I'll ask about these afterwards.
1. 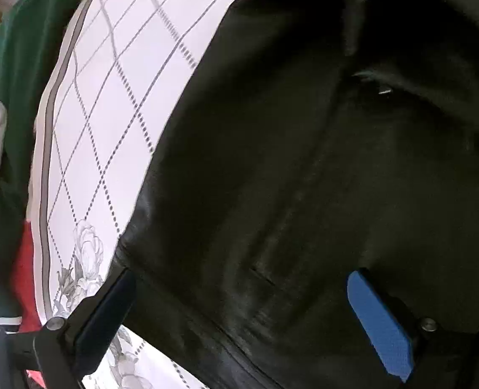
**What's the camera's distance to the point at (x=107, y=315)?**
~0.077 m

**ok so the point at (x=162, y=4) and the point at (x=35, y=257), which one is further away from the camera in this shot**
the point at (x=35, y=257)

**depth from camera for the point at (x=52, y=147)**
~0.244 m

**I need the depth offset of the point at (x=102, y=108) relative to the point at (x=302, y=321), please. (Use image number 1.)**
~0.096 m

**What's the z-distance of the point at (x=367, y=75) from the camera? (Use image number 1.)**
~0.108 m

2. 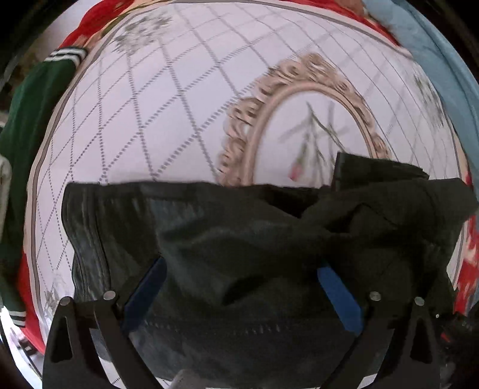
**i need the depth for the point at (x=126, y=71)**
~0.187 m

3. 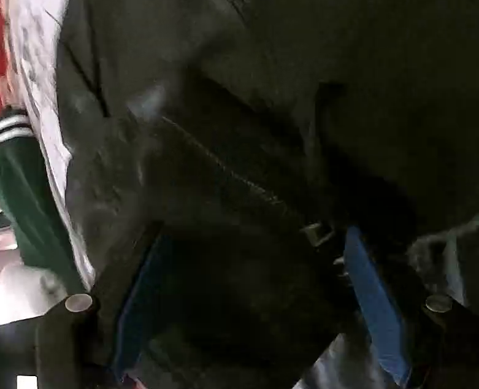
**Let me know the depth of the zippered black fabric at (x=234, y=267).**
~0.129 m

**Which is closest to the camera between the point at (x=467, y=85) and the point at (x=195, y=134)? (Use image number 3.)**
the point at (x=467, y=85)

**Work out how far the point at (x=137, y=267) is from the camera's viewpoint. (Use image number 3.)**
~0.094 m

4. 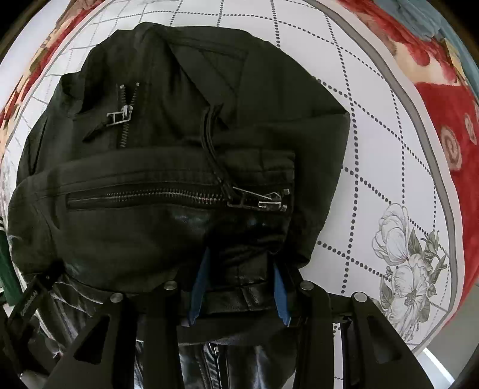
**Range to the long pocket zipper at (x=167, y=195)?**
~0.089 m

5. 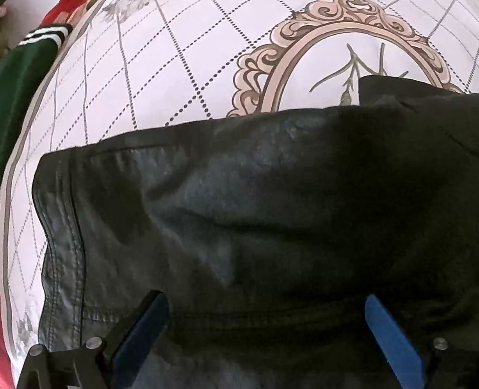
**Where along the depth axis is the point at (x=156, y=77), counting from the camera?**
~0.197 m

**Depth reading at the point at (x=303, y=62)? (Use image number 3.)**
~0.112 m

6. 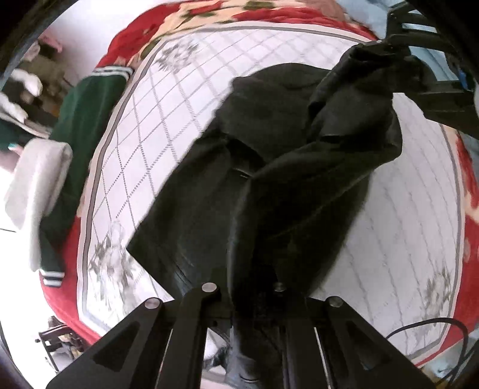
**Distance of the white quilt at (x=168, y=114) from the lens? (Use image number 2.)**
~0.180 m

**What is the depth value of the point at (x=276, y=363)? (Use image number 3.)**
~0.126 m

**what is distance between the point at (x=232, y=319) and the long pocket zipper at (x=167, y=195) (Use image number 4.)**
~0.079 m

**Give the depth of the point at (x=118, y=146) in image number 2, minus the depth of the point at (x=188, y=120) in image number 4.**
0.073 m

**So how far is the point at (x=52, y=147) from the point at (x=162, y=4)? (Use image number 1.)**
~0.199 m

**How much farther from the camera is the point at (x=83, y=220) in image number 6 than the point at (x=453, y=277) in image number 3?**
0.200 m

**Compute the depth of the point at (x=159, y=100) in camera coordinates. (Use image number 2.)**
~0.182 m

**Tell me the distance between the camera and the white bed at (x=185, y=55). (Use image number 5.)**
~0.196 m

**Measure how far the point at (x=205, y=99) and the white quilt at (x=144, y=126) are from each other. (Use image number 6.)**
~0.138 m

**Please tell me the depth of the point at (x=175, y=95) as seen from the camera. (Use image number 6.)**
~0.318 m

